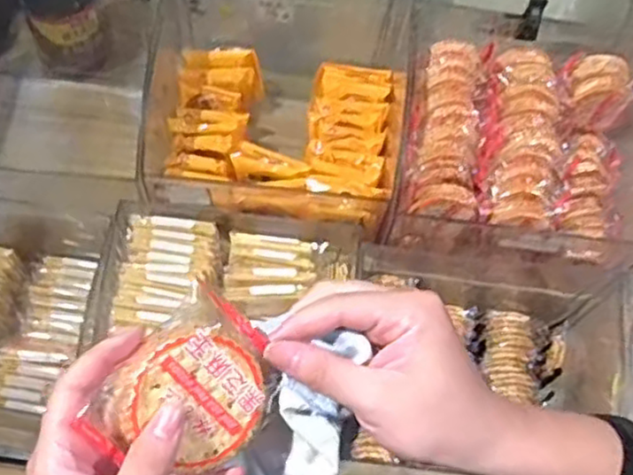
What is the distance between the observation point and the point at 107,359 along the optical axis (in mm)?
322

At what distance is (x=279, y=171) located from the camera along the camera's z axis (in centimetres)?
88.2

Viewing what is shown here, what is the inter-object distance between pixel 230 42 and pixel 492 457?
0.774 m

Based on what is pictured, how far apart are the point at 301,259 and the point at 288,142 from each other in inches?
8.74

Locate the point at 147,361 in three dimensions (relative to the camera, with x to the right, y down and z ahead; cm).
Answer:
(-8.4, 6.1, 31.9)

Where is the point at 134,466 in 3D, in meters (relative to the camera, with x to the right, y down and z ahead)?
(-0.087, 0.109, 0.301)

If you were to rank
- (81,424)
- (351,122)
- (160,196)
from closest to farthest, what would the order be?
(81,424), (160,196), (351,122)

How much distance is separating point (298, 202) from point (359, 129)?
0.141 metres

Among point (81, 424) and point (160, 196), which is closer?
point (81, 424)

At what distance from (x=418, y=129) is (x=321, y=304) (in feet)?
1.704

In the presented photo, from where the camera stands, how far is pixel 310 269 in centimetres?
84.6

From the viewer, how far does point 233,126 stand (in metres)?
0.914

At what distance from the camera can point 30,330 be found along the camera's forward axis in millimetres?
880

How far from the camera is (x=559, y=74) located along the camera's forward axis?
0.896 m

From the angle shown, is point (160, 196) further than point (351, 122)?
No

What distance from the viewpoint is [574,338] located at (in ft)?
3.080

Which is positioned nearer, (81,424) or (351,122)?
(81,424)

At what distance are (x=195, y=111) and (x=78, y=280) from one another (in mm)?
281

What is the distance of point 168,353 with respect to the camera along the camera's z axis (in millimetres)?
321

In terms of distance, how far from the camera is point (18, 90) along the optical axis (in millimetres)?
1013

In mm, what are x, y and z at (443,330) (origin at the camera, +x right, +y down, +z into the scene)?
(64, 50, 357)

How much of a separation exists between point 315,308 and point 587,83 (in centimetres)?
65.7

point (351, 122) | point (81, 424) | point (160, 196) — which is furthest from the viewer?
point (351, 122)
